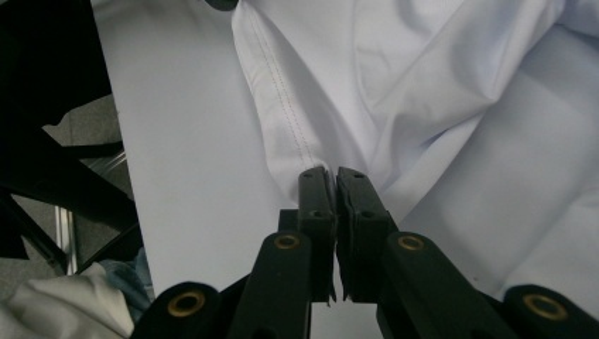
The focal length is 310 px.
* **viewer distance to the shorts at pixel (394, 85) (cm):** 12
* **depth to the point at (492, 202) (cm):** 11
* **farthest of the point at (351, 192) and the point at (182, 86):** point at (182, 86)
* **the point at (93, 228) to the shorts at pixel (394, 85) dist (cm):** 132
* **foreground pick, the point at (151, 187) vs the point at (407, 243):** point at (407, 243)
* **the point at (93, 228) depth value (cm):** 114
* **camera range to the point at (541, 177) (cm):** 11
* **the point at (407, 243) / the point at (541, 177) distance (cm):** 8
